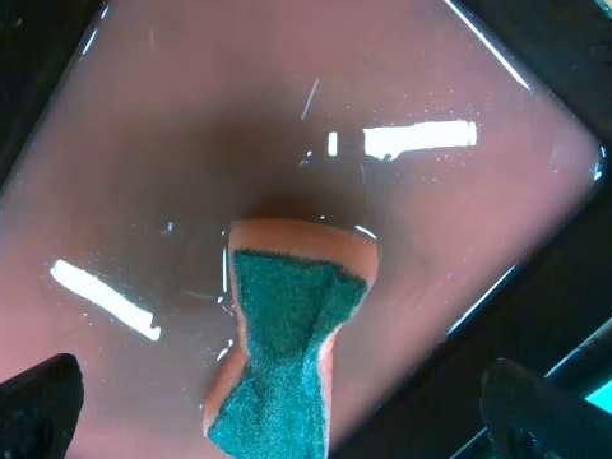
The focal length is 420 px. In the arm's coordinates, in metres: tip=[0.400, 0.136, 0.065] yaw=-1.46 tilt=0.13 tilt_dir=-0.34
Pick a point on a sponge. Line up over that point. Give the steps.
Sponge: at (302, 268)
Where the gripper would land: (273, 292)
Offset right in the picture ≈ 0.009 m
Offset up in the picture ≈ 0.008 m
Picture right, in the arm's axes = (cos(yaw), sin(yaw)) = (cos(-1.46), sin(-1.46)) = (0.111, -0.994)
Picture up, in the arm's axes = (-sin(yaw), cos(yaw)) = (0.994, 0.111)
Move = offset right × picture right + offset up × picture up = 0.009 × (0.111, -0.994) + 0.008 × (0.994, 0.111) = (0.009, -0.008) m
New position = tip + move = (0.400, 0.136) + (0.009, -0.008) = (0.409, 0.128) m
Distance to move = √(0.009² + (-0.008)²) = 0.012 m
Already lined up (within 0.02 m)? 0.012 < 0.02, so yes
